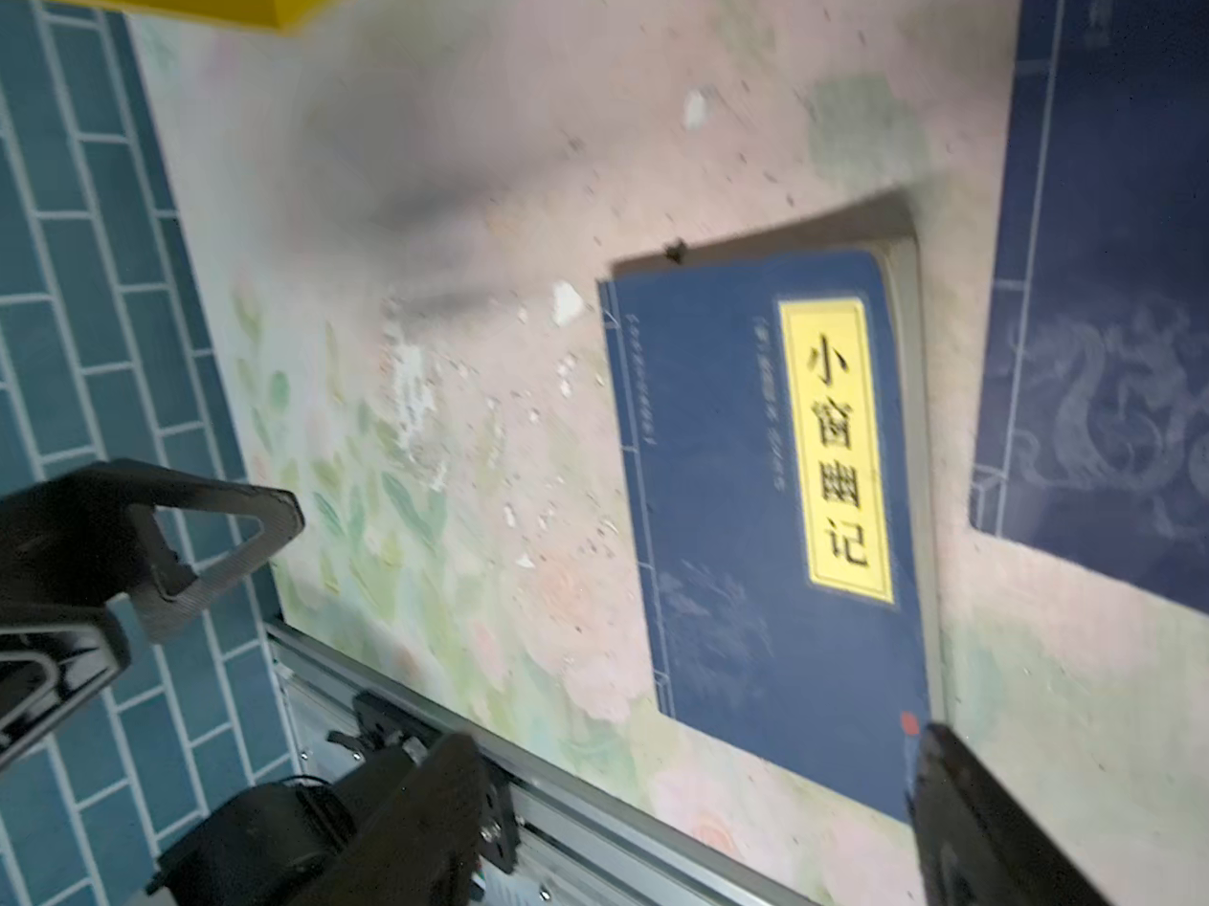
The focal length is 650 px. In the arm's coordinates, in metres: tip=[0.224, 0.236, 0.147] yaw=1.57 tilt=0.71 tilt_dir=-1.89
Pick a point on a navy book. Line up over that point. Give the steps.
Navy book: at (762, 336)
Where the gripper would land: (965, 471)
Offset right in the picture: about -0.065 m
Offset up in the picture: about 0.033 m
Picture right, in the arm's axes = (cos(yaw), sin(yaw)) = (cos(1.57), sin(1.57)) = (0.001, 1.000)
Picture up, in the arm's axes = (-sin(yaw), cos(yaw)) = (-1.000, 0.001)
Move = offset right * picture right + offset up * picture up = -0.065 * (0.001, 1.000) + 0.033 * (-1.000, 0.001) = (-0.033, -0.065) m
Goal = tip + move = (0.224, 0.236) + (-0.033, -0.065) = (0.191, 0.171) m
Length of the move = sqrt((-0.033)^2 + (-0.065)^2) = 0.073 m
Lined up before the move (within 0.02 m)? 0.073 >= 0.02, so no
